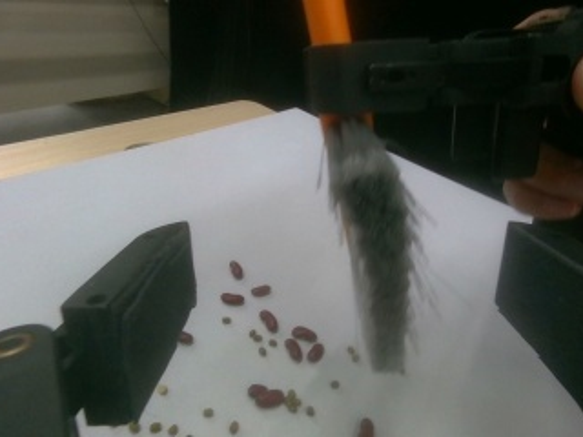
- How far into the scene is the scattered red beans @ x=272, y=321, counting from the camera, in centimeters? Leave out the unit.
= 26.3
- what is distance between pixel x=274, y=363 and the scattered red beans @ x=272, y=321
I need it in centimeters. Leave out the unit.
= 2.9
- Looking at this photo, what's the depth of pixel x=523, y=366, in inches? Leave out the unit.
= 10.7
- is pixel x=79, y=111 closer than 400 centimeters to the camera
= Yes
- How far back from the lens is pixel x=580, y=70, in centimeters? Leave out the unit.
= 11.5
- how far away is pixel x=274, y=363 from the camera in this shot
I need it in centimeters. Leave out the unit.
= 24.3
